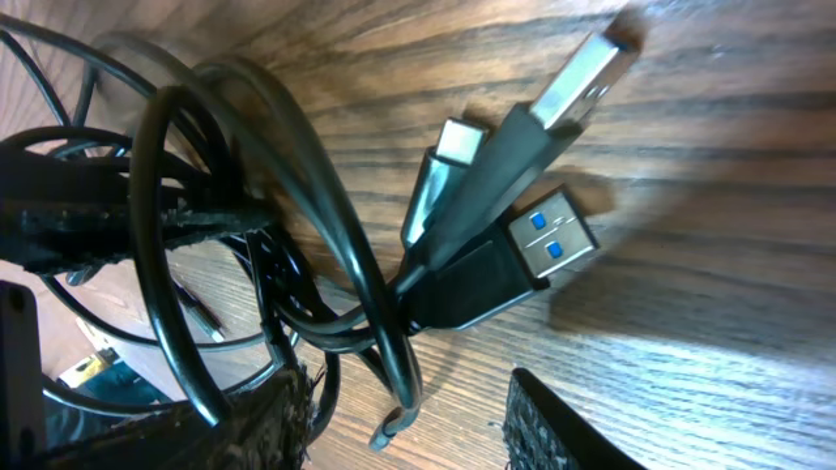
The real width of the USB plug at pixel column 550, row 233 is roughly 1.3 cm.
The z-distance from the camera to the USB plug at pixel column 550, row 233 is 8.2 cm.
